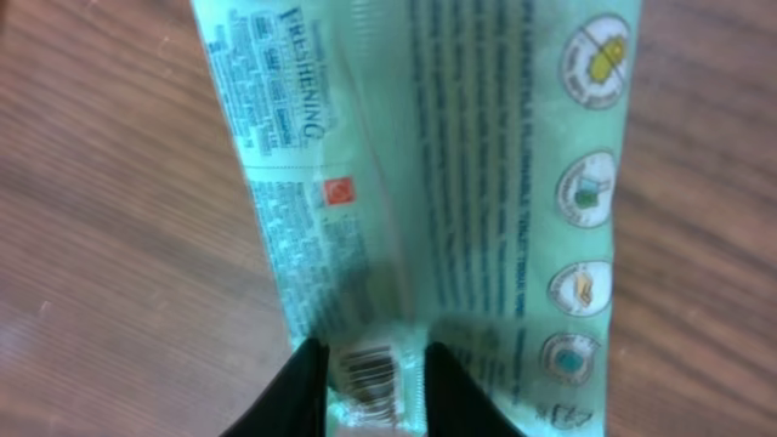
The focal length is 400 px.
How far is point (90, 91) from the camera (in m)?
0.105
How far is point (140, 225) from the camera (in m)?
0.116
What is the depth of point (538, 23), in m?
0.082
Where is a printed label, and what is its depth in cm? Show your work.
Position in the image: (586, 183)
Edge pixels: (580, 225), (591, 155)
Span in the image = √((591 − 580)² + (225 − 155)²) = 71 px
Real span ≈ 1.7 cm
Distance = focal length × real span / span in the image = 400 × 1.7 / 71 = 9.6 cm
